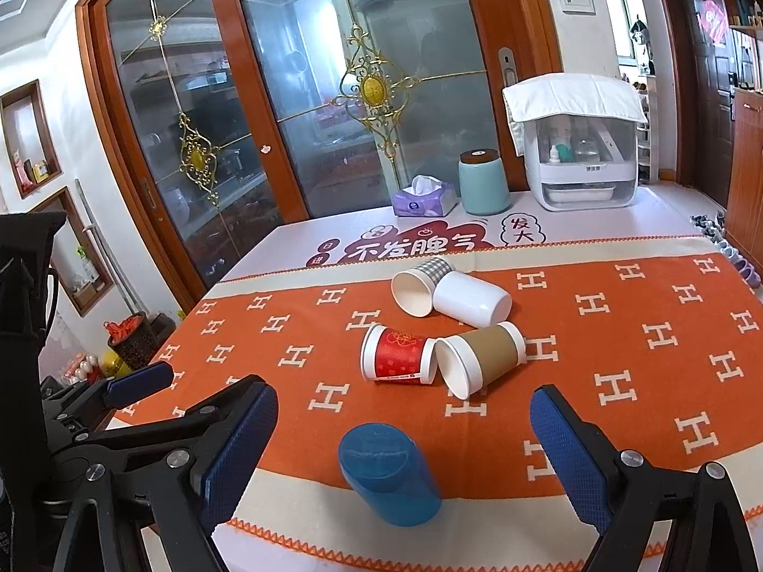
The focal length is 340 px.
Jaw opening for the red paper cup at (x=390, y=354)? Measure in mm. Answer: 60
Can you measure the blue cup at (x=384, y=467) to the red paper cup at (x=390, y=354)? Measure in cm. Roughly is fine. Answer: 17
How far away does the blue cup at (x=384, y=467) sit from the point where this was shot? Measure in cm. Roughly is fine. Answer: 22
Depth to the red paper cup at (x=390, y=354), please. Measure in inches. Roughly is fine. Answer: 15
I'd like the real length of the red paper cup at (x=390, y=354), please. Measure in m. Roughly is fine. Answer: 0.09
